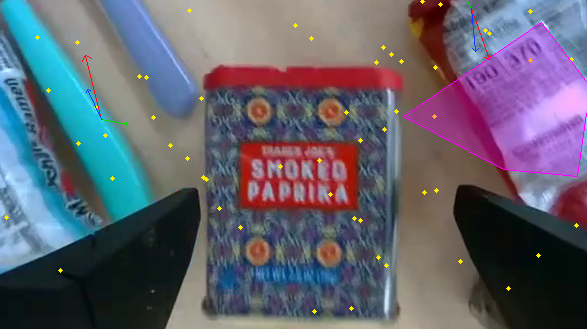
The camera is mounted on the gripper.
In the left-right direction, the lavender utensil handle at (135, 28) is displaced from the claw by 83mm left.
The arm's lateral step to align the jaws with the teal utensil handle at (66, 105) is 110mm left.
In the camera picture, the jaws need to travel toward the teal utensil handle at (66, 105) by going up.
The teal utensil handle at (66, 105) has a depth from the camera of 148mm.
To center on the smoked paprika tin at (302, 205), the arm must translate left.
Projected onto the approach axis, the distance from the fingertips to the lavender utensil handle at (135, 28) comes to 67mm.
